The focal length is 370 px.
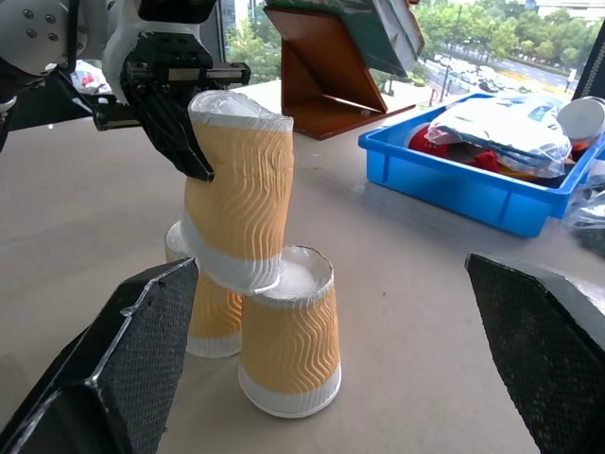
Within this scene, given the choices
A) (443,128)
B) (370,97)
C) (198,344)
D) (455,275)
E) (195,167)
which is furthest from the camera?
(370,97)

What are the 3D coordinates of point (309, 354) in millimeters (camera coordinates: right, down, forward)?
(9, 75, 223)

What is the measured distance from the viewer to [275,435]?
8.95 inches

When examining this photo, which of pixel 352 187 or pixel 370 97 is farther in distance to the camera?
pixel 370 97

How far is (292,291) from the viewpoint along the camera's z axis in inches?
8.39

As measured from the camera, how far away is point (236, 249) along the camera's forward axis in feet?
0.669

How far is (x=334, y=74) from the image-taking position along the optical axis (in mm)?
720

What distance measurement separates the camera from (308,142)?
2.064ft

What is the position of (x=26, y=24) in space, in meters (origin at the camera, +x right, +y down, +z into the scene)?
(-0.179, -0.137, 0.250)

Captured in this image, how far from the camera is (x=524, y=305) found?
3.02 inches

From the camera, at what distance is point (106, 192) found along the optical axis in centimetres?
48.4

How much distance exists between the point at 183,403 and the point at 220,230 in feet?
0.414

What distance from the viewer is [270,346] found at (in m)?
0.220

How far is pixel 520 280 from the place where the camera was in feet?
0.256

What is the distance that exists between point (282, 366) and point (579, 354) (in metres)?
0.182

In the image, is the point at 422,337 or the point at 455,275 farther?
the point at 455,275

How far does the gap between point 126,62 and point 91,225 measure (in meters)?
0.253

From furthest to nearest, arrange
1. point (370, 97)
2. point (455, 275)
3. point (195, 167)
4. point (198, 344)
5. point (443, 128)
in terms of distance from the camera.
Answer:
point (370, 97) → point (443, 128) → point (455, 275) → point (198, 344) → point (195, 167)

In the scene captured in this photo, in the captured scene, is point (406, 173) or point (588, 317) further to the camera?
point (406, 173)

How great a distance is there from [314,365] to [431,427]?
0.272ft

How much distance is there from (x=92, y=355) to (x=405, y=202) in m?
0.449

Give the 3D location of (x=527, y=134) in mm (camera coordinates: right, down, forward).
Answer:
(284, -113, 447)

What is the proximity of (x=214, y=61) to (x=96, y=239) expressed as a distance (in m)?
0.245
